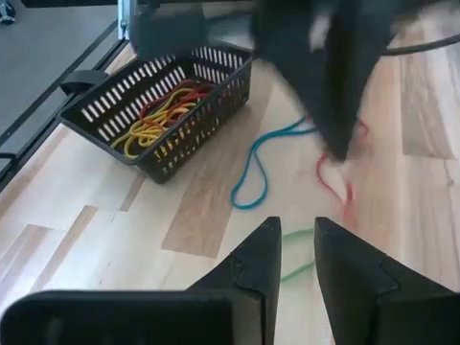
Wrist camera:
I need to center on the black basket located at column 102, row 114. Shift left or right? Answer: left
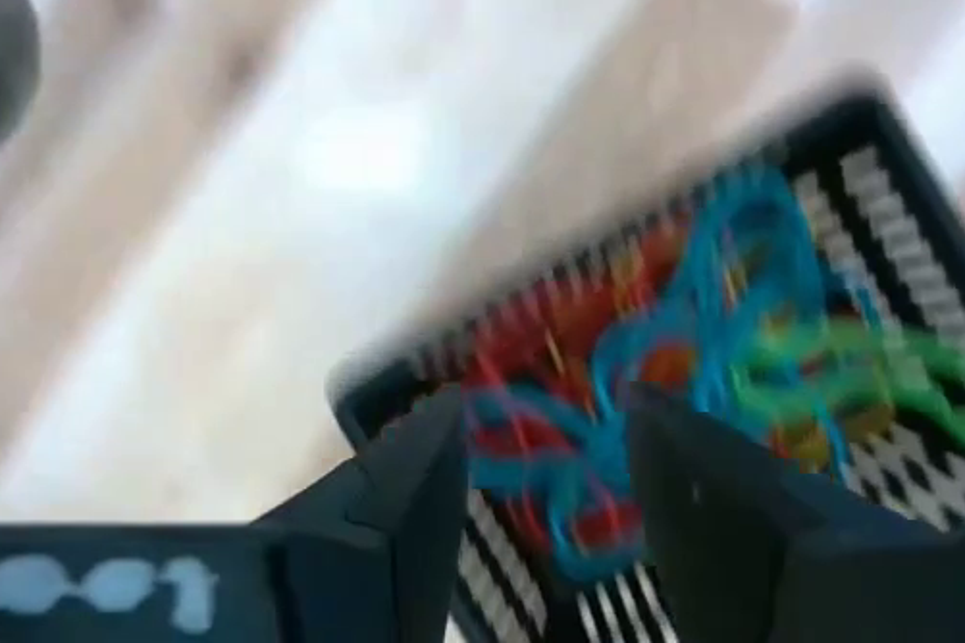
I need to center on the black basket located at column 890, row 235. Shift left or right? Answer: right
